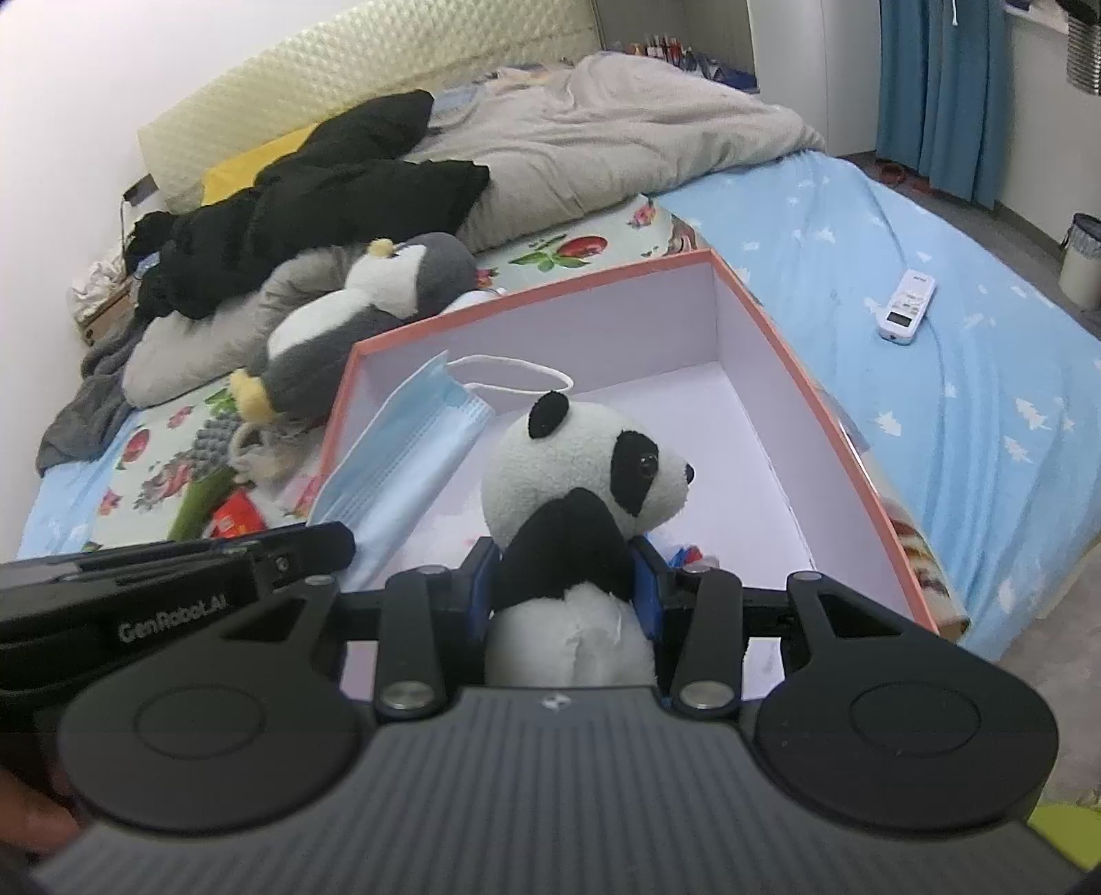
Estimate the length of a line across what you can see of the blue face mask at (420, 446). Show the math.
Physical size ≈ 4.3 cm
Opposite edges: (382, 406), (450, 477)
Size in the image = √((450 - 382)² + (477 - 406)²) = 98 px
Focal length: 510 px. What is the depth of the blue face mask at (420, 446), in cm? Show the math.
Distance from the camera = focal length × physical size / size in the image = 510 × 4.3 / 98 = 22.4 cm
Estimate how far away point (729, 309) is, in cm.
38.0
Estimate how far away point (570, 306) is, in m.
0.406
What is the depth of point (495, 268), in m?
0.673
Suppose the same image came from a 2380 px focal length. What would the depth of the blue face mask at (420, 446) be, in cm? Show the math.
Distance from the camera = focal length × physical size / size in the image = 2380 × 4.3 / 98 = 104.4 cm
